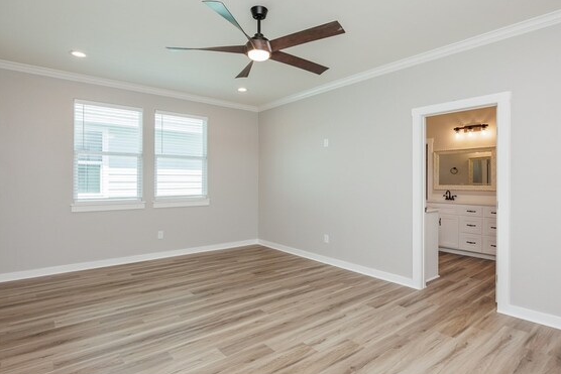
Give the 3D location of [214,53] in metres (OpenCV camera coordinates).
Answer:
(-0.74, -1.50, 3.69)

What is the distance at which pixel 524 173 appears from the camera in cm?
295

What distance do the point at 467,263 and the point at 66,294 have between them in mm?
5298

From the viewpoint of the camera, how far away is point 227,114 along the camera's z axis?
6.01 meters

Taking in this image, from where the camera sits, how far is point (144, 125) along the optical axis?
514cm

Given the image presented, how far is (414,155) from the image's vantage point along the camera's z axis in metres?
3.79

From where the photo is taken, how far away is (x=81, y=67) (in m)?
4.20

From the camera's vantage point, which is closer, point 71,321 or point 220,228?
point 71,321

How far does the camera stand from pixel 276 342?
2.60 metres

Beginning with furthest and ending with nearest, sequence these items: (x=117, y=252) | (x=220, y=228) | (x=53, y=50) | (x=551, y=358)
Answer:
(x=220, y=228) → (x=117, y=252) → (x=53, y=50) → (x=551, y=358)

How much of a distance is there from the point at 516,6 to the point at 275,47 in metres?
1.99

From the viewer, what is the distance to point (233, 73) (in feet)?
14.3

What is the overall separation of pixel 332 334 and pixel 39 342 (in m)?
2.30

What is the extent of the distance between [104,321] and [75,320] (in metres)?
0.27

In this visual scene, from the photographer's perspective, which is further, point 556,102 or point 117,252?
point 117,252

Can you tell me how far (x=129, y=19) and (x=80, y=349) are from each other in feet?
9.01

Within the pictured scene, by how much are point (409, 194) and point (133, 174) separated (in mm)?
3979

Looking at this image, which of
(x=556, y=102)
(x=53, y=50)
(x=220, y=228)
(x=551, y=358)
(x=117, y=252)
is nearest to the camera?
(x=551, y=358)

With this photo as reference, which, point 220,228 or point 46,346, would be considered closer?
point 46,346

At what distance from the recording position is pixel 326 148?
16.3 ft

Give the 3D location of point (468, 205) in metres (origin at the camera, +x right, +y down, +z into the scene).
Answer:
(3.08, 0.29, 5.32)

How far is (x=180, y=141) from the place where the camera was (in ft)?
18.2

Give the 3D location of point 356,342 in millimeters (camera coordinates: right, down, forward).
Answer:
(599, 1218, 2591)
